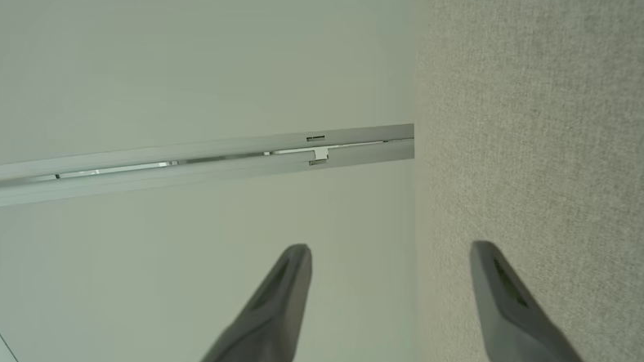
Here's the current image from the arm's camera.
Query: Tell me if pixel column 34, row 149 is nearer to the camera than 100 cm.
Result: Yes
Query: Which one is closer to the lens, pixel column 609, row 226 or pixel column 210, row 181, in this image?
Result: Pixel column 609, row 226
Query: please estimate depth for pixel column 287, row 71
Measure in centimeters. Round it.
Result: 73 cm
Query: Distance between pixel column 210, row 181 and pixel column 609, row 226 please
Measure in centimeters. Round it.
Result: 73 cm
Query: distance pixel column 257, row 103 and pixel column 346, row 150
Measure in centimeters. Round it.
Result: 18 cm
